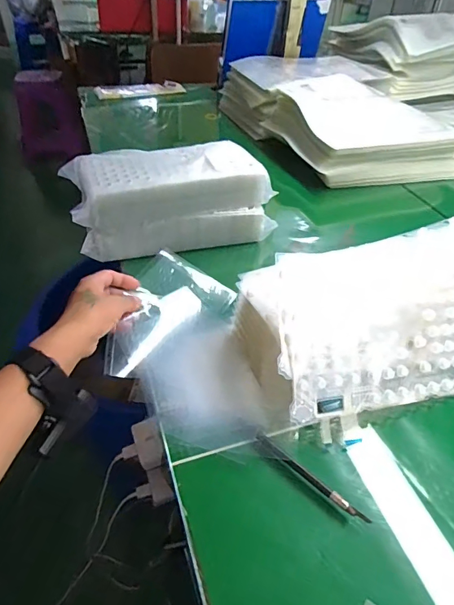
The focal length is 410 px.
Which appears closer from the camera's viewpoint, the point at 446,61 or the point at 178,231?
the point at 178,231

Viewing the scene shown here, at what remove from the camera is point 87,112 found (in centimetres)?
118.8

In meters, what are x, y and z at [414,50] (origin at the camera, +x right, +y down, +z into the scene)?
(0.457, -0.614, 1.023)

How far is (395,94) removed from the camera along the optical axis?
1093mm

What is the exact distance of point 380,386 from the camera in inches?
16.93

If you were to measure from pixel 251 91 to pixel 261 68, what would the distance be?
0.12 meters

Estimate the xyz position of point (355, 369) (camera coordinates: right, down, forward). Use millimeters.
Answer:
(130, 68, 420)

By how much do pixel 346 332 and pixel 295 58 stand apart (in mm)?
1053

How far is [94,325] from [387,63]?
1071 mm

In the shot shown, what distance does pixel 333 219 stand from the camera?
888mm

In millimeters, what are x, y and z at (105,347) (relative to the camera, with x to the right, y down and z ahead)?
(-134, 50, 459)

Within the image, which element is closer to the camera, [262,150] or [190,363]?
[190,363]

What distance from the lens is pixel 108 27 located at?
203.7 cm

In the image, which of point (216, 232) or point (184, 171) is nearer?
point (184, 171)

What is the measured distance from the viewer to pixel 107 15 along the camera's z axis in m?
1.98

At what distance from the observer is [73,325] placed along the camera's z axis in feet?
1.33

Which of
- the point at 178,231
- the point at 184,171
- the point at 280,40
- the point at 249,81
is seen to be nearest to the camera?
the point at 184,171

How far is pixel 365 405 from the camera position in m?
0.42

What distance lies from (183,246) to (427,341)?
38.2 centimetres

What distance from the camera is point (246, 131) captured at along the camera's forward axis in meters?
1.03

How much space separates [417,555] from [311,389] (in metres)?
0.87

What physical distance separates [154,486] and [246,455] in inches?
6.52

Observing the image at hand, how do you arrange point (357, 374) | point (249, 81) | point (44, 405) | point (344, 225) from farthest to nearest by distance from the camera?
1. point (249, 81)
2. point (344, 225)
3. point (357, 374)
4. point (44, 405)
